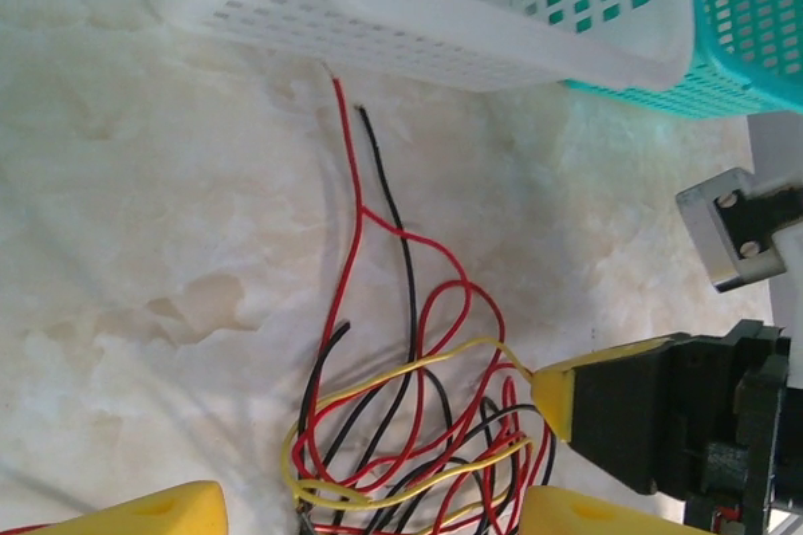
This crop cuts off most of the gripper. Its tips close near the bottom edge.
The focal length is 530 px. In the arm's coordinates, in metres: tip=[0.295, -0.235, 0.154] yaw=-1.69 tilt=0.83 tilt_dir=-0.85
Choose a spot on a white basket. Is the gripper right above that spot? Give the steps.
White basket: at (463, 39)
Spot straight below the gripper: (163, 440)
Gap right in the picture ≈ 0.055 m
Gap up in the picture ≈ 0.130 m
Picture right, in the arm's axes = (cos(yaw), sin(yaw)) = (cos(-1.69), sin(-1.69)) = (-0.119, -0.993)
Picture up, in the arm's axes = (-sin(yaw), cos(yaw)) = (0.993, -0.119)
Move = gap right * picture right + gap up * picture up = 0.055 * (-0.119, -0.993) + 0.130 * (0.993, -0.119) = (0.123, -0.070) m
Goal = tip + move = (0.295, -0.235) + (0.123, -0.070) = (0.418, -0.305) m
Distance to move = sqrt(0.123^2 + (-0.070)^2) = 0.142 m
Lined up (within 0.02 m)? 0.142 >= 0.02, so no
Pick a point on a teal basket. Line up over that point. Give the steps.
Teal basket: at (748, 66)
Spot straight below the gripper: (163, 440)
Gap right in the picture ≈ 0.265 m
Gap up in the picture ≈ 0.196 m
Picture right, in the arm's axes = (cos(yaw), sin(yaw)) = (cos(-1.69), sin(-1.69)) = (-0.119, -0.993)
Picture up, in the arm's axes = (-sin(yaw), cos(yaw)) = (0.993, -0.119)
Move = gap right * picture right + gap up * picture up = 0.265 * (-0.119, -0.993) + 0.196 * (0.993, -0.119) = (0.163, -0.286) m
Goal = tip + move = (0.295, -0.235) + (0.163, -0.286) = (0.458, -0.521) m
Distance to move = sqrt(0.163^2 + (-0.286)^2) = 0.329 m
Already lined up (within 0.02 m)? 0.329 >= 0.02, so no
